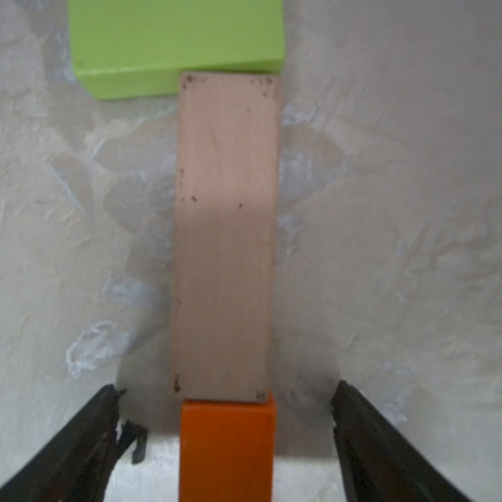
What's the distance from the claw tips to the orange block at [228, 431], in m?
0.010 metres
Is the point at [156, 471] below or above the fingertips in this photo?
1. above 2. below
2. below
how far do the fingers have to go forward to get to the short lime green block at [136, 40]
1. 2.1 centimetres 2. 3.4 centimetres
2. 3.4 centimetres
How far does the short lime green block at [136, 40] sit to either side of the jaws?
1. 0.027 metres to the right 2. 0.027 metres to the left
2. 0.027 metres to the left
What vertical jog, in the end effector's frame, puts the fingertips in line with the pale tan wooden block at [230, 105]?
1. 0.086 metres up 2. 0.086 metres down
1. 0.086 metres up
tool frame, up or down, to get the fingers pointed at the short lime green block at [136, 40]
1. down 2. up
2. up
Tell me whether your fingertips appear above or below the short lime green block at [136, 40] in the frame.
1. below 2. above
1. below
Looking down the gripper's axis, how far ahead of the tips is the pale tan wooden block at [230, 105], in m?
0.028 metres
